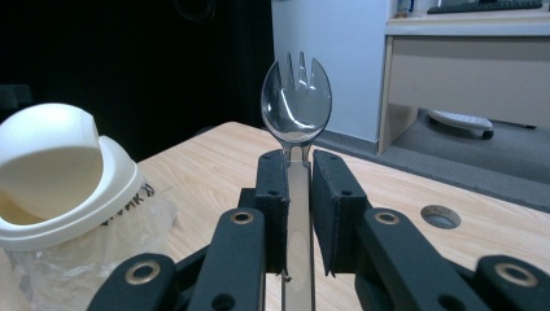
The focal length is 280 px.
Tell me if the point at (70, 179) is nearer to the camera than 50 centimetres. yep
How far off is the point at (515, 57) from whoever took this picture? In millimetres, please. Its depth is about 1092 millimetres.
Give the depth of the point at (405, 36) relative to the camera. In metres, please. It's roughly 1.321 metres from the lens.
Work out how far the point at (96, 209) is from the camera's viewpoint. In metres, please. About 0.255 metres.
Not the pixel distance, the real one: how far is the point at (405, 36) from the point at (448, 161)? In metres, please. Somewhere around 0.703 metres.
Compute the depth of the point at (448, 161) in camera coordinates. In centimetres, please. Maybe 151.8 centimetres.
